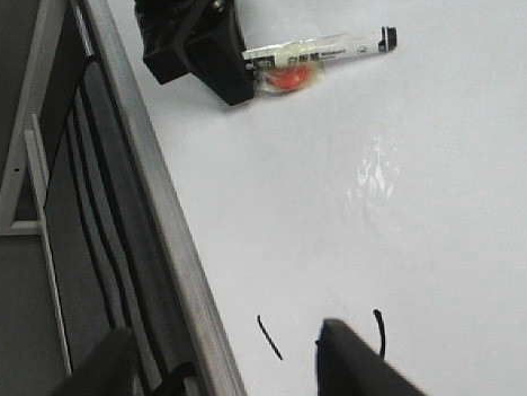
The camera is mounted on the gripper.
- Lateral offset direction of the marker relative to the TCP: left or right? Tell me briefly.
- With the gripper as reference, the marker sits to the right.
- camera to the marker distance pls
Use meters. A rough figure will do. Tell me briefly.
- The depth of the marker is 0.38 m.
